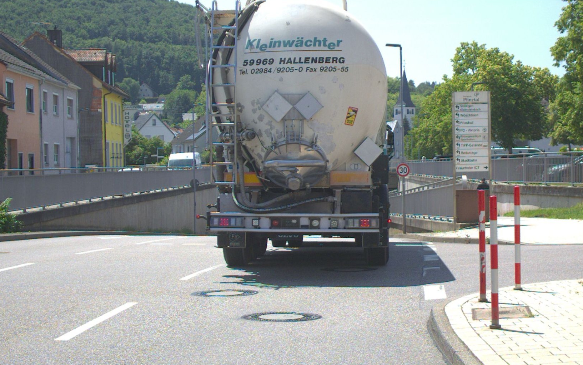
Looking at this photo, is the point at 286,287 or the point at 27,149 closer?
the point at 286,287

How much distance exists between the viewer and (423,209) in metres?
54.4

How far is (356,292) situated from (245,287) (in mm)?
1592

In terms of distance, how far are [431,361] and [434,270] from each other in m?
8.20

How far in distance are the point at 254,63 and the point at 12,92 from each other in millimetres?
46079

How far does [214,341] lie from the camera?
10735 millimetres

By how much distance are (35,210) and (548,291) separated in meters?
26.2

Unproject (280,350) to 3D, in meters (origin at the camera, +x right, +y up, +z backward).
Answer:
(-0.09, -1.38, -10.14)

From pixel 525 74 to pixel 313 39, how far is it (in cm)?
5212

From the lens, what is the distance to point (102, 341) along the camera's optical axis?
1059 centimetres

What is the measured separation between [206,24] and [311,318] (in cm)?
551

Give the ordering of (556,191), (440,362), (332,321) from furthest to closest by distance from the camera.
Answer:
(556,191) > (332,321) > (440,362)

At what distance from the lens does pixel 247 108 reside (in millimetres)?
16205

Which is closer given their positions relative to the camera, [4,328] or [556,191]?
[4,328]

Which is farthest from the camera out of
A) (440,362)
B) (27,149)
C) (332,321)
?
(27,149)

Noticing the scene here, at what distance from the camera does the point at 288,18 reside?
53.1 ft

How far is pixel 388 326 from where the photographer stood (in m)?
11.7

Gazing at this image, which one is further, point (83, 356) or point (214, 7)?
point (214, 7)

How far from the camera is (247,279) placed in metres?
16.6

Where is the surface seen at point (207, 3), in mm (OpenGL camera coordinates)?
(-1111, 2357, -16263)

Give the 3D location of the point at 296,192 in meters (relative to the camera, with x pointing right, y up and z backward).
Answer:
(0.07, -0.16, -18.73)

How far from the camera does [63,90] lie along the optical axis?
73042mm

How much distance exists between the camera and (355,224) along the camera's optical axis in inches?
624
